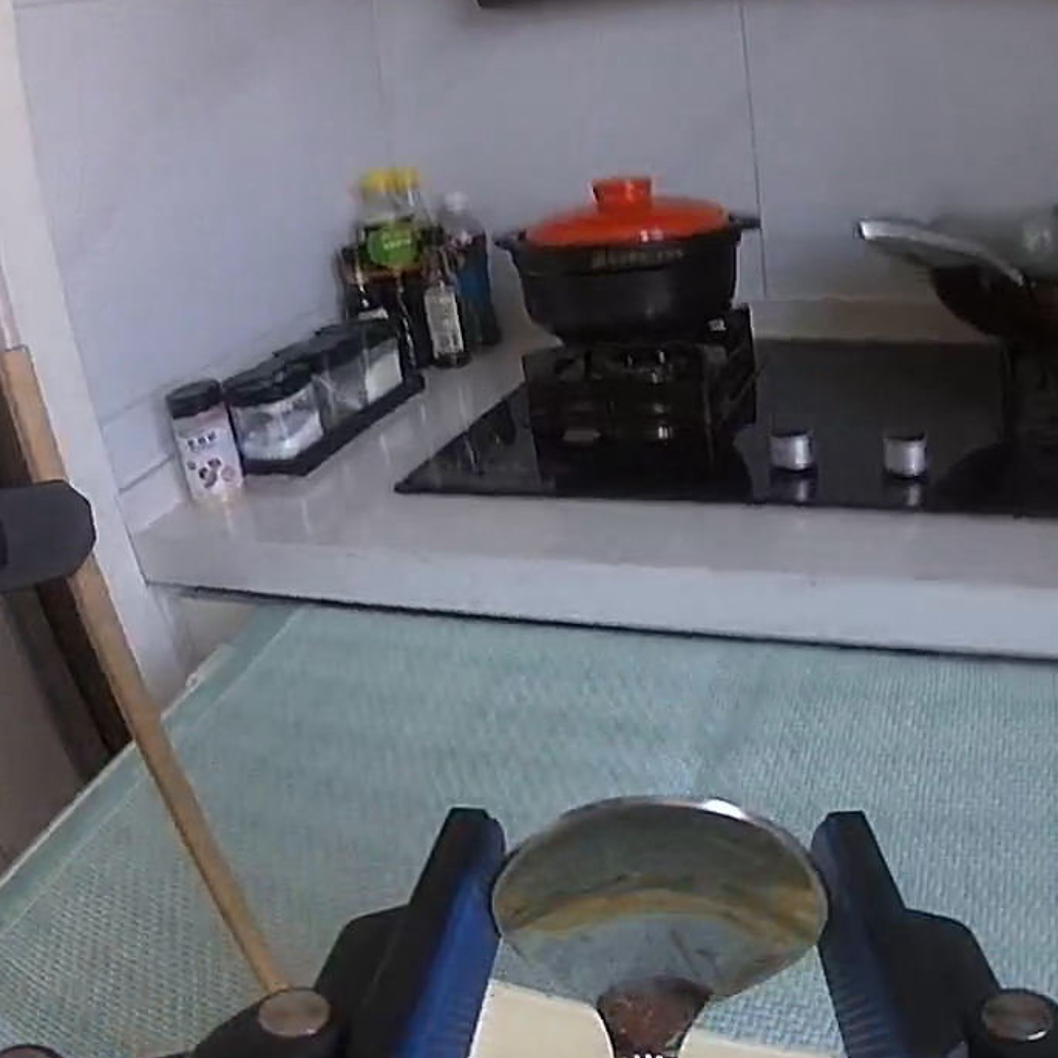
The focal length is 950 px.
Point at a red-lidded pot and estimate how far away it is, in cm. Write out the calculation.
Pixel: (629, 267)
Endpoints: (514, 263), (738, 254)
Size in pixels = √((738 − 514)² + (263 − 254)²) = 224 px
True size ≈ 20.3 cm
Distance from the camera = focal length × true size / size in pixels = 950 × 20.3 / 224 = 86.1 cm
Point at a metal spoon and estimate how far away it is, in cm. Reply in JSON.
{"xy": [654, 910], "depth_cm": 10.0}
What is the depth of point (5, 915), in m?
0.462
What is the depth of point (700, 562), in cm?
63.6
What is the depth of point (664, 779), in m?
0.538
